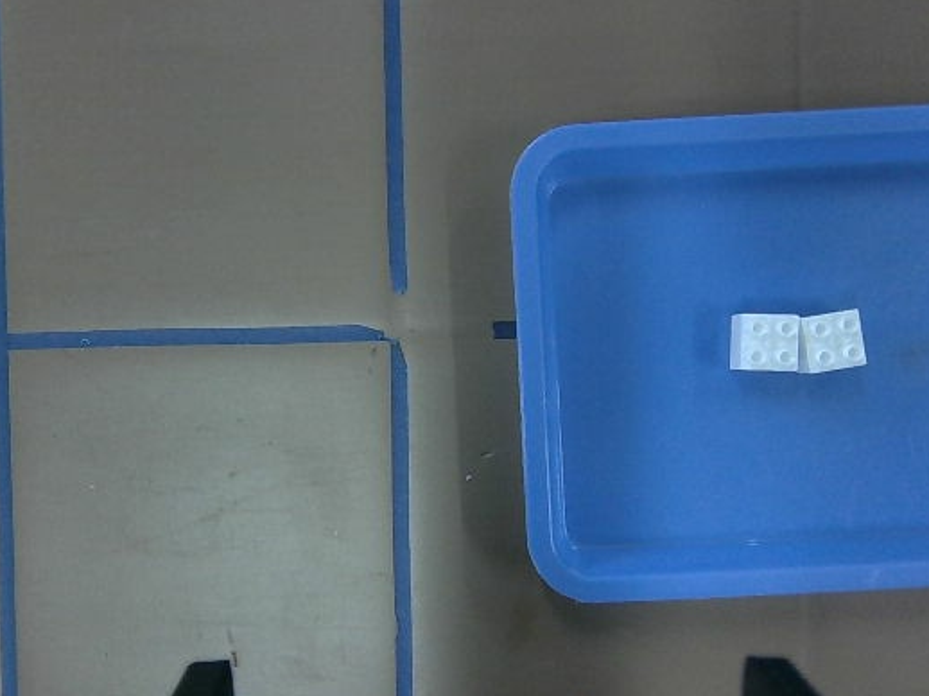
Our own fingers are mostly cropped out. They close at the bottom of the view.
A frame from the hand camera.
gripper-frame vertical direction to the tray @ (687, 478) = down
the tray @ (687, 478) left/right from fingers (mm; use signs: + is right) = +141
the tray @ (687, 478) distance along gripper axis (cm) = 33
